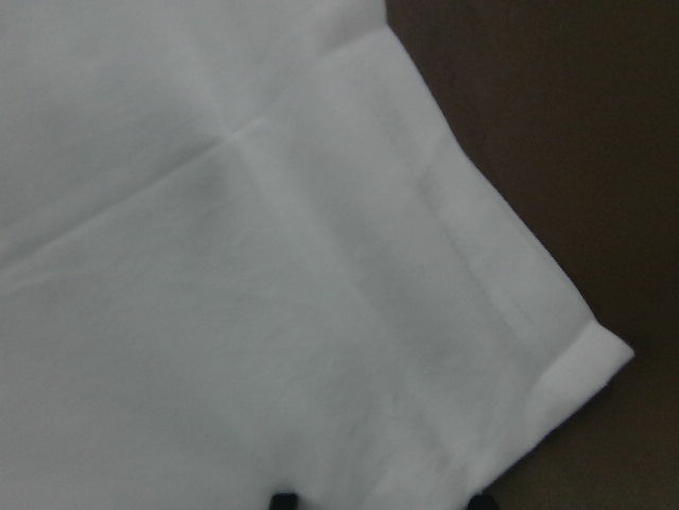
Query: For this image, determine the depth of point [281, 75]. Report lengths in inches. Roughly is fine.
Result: 6 in.
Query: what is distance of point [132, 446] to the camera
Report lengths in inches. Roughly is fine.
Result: 5 in.
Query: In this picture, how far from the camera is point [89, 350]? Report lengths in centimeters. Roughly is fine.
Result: 14 cm.
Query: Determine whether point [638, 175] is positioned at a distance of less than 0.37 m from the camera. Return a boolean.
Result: True
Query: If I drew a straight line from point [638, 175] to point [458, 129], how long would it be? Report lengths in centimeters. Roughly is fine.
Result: 6 cm.
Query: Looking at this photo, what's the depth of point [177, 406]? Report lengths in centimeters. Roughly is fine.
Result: 14 cm.
